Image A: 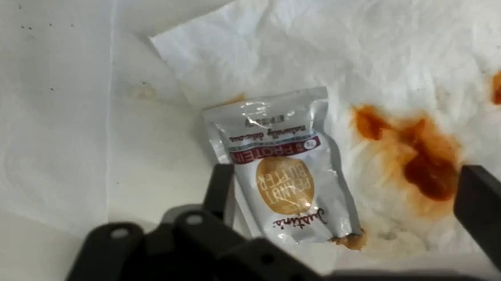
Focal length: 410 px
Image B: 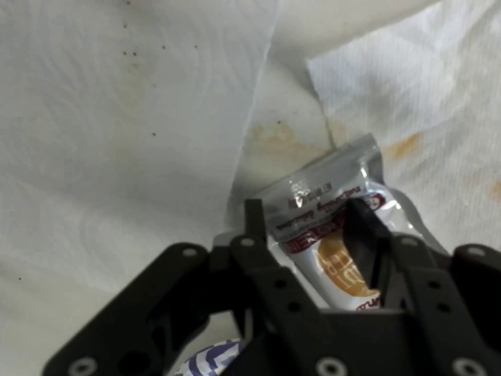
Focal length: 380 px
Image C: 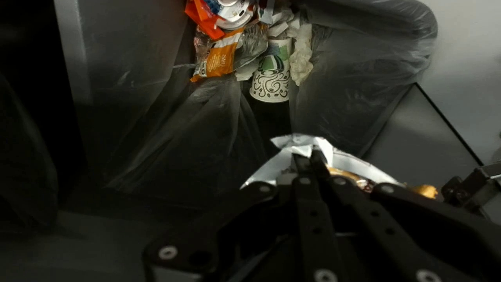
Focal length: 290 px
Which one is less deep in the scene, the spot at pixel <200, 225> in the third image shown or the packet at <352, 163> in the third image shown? the spot at pixel <200, 225> in the third image shown
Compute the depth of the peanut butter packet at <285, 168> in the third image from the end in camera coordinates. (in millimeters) 242 millimetres
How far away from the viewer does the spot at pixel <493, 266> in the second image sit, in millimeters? 115 millimetres
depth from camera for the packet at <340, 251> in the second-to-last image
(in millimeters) 177 millimetres
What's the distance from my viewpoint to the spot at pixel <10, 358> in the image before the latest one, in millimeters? 303 millimetres
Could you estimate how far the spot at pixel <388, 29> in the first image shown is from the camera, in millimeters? 190 millimetres
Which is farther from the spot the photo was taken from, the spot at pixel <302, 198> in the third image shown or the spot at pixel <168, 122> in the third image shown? the spot at pixel <168, 122> in the third image shown
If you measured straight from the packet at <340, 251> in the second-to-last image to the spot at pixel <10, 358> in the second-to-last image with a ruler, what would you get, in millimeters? 289 millimetres
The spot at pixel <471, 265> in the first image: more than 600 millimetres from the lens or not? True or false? false
